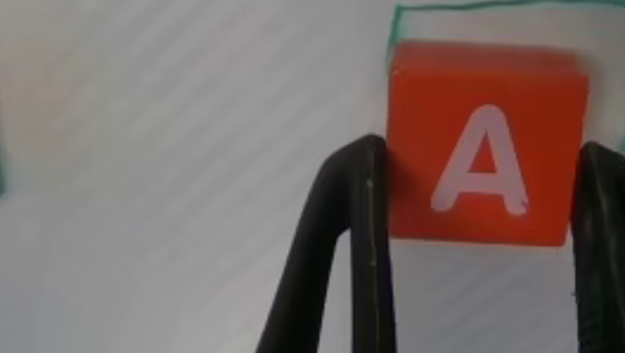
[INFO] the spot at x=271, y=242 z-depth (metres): 0.14
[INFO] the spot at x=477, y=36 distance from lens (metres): 0.12
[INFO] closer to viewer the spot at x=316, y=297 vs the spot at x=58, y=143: spot at x=316, y=297
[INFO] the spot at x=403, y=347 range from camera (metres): 0.15
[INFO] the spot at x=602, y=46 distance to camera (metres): 0.12
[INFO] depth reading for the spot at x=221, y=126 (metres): 0.14
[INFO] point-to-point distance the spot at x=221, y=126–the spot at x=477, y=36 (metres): 0.05
